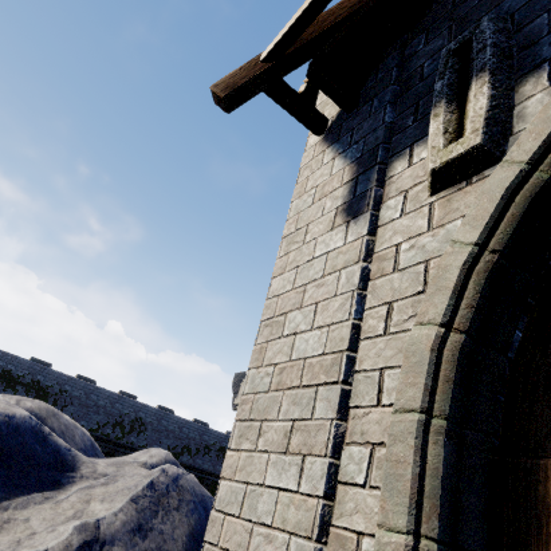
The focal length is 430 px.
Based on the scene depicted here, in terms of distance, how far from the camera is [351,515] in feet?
5.87

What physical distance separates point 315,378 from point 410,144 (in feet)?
5.12

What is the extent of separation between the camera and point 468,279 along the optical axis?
1695 mm

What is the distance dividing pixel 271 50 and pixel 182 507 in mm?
4030

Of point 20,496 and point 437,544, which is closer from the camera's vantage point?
point 437,544

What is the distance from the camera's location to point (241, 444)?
2.57 meters

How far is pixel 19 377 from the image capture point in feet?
66.6

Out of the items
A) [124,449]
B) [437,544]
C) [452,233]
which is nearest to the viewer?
[437,544]

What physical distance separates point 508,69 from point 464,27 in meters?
0.75

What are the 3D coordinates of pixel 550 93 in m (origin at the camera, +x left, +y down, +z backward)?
(-1.21, -0.79, -2.19)

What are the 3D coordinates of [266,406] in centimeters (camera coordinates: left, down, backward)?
(6, 82, -257)

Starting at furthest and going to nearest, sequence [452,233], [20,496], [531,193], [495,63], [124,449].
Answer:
[124,449], [20,496], [495,63], [452,233], [531,193]

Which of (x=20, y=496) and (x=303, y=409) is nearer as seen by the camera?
(x=303, y=409)

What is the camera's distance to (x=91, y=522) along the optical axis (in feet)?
9.62

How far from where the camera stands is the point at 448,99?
2.62 m

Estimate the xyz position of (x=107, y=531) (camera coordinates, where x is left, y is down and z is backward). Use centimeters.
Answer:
(129, 198, -298)

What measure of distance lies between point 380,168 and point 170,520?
341 cm

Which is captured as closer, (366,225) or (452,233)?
(452,233)

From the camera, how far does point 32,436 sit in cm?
391

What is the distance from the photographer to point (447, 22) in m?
3.23

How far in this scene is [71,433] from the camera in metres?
5.21

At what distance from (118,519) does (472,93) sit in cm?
374

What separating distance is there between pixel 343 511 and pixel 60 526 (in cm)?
231
